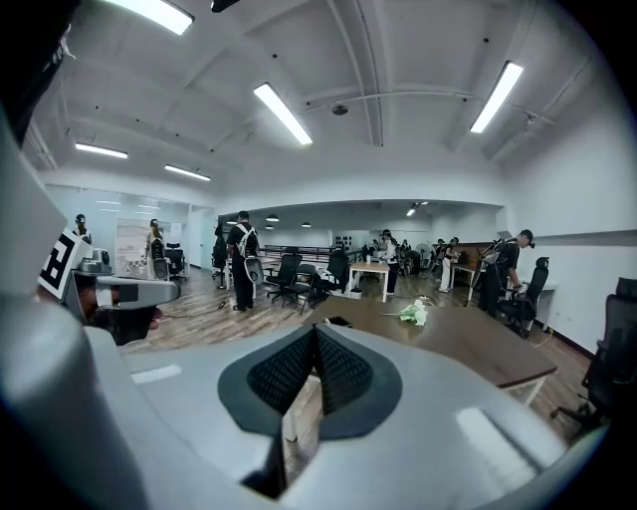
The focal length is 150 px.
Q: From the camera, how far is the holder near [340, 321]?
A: 56.5 cm
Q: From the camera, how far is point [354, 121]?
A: 223.3 cm
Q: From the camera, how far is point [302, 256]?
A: 328.4 cm
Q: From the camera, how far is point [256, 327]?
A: 190.0 cm
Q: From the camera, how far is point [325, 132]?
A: 264.3 cm
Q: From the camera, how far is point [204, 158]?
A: 326.7 cm
